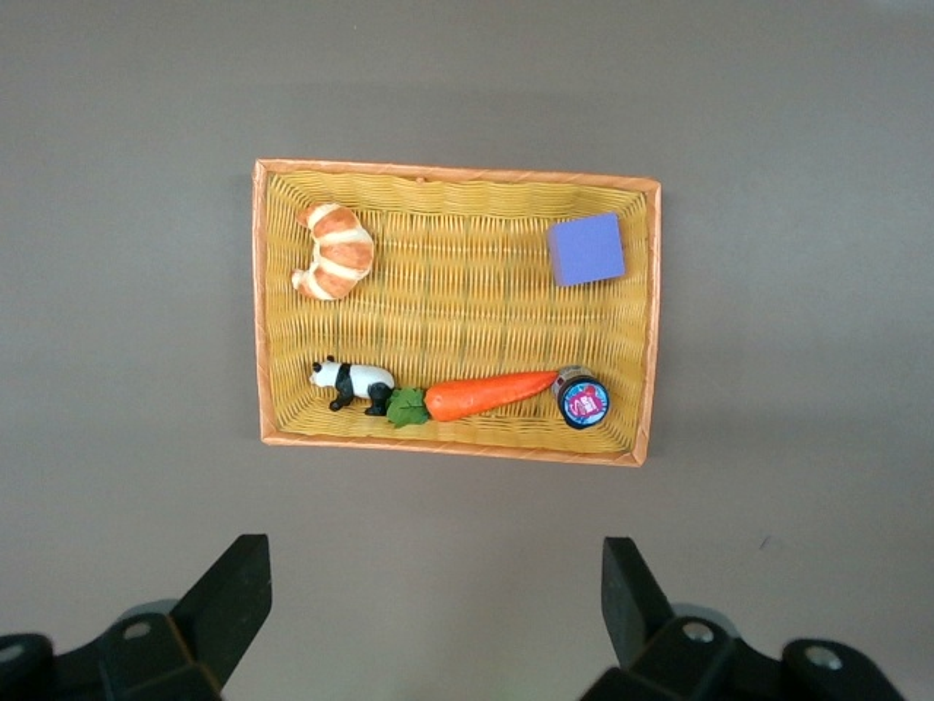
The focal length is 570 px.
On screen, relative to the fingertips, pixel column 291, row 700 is lower.
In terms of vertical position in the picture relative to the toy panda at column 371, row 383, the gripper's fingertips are further down.
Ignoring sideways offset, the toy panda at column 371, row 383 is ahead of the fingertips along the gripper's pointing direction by 43.5 cm.
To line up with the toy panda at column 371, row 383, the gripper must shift left.
